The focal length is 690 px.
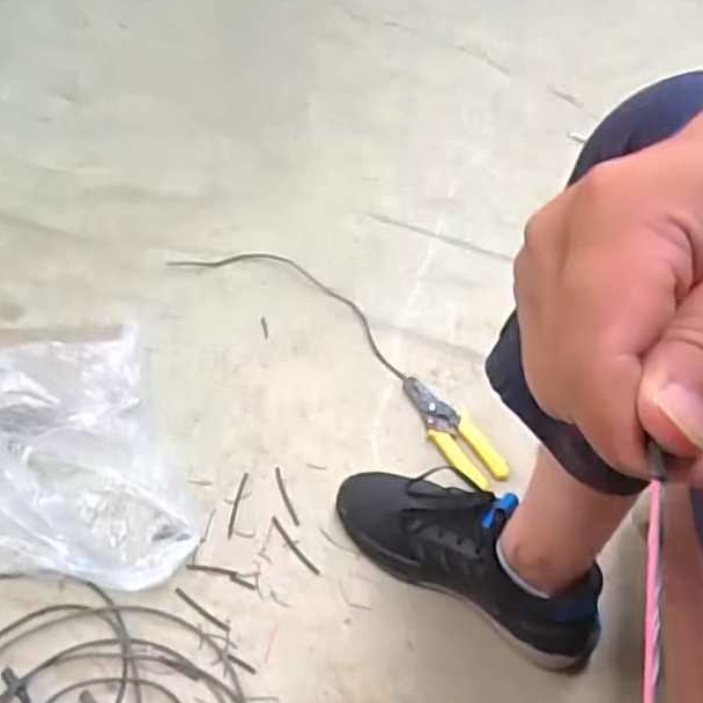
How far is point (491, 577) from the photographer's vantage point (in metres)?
0.623

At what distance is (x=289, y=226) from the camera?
3.339 ft

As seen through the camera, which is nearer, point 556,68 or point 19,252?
point 19,252

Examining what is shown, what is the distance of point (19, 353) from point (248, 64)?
2.338 feet

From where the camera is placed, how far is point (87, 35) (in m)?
1.357

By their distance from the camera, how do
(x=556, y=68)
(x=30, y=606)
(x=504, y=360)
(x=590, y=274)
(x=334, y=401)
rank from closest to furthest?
(x=590, y=274)
(x=504, y=360)
(x=30, y=606)
(x=334, y=401)
(x=556, y=68)

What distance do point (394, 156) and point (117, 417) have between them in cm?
70.1

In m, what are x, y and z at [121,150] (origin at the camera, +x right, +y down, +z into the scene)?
(-0.367, -0.320, 1.092)

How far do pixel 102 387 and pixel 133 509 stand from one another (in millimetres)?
136

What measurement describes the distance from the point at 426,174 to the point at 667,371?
3.473 feet

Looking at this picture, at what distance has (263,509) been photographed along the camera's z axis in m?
0.738

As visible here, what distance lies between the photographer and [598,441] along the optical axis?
0.165 m

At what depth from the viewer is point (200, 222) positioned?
1000mm

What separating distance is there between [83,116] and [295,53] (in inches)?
15.88

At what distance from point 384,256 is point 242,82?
41.9 cm

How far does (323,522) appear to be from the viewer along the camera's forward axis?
0.734m

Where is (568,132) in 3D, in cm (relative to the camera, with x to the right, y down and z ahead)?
(39.7, -40.2, 127.4)

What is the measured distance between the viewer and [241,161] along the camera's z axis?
110.4cm

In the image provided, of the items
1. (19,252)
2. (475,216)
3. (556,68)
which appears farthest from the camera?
(556,68)

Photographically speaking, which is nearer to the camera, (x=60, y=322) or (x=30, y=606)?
(x=30, y=606)

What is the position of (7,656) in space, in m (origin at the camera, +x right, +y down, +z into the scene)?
(-0.320, 0.284, 0.626)

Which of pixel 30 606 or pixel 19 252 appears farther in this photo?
pixel 19 252

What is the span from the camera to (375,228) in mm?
1039
